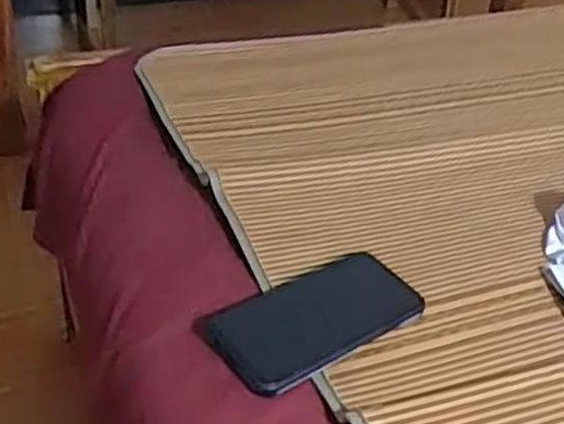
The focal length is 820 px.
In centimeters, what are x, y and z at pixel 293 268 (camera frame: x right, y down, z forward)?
(0.9, 4.7, 68.6)

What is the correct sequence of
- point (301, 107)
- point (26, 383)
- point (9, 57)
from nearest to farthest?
point (301, 107), point (26, 383), point (9, 57)

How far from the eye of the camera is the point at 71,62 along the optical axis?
98.7 cm

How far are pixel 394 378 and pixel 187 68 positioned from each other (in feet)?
1.600

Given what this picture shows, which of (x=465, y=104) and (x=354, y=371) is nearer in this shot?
(x=354, y=371)

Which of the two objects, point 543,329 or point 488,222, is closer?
point 543,329

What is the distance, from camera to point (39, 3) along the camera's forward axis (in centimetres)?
232.3

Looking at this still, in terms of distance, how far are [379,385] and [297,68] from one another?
18.44 inches

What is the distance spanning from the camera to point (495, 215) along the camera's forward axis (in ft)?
2.501

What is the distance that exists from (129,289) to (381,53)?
0.499m

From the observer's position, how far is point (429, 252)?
71.1cm

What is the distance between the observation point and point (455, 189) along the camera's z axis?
0.798 meters

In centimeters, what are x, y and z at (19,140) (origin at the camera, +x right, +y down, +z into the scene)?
(-50.3, -13.7, 159.1)

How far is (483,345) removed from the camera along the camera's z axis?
2.044ft

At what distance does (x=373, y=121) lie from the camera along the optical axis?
2.895 feet

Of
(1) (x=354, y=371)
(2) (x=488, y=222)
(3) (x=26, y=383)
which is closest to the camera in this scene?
(1) (x=354, y=371)

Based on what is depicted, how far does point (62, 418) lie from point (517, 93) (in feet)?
2.329

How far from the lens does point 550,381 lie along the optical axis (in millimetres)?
603

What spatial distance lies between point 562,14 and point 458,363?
703mm

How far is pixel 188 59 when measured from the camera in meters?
0.962

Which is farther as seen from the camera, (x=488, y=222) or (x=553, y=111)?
(x=553, y=111)

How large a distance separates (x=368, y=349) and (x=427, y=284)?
0.096 m

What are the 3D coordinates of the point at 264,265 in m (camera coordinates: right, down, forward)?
(-0.014, 0.045, 0.683)
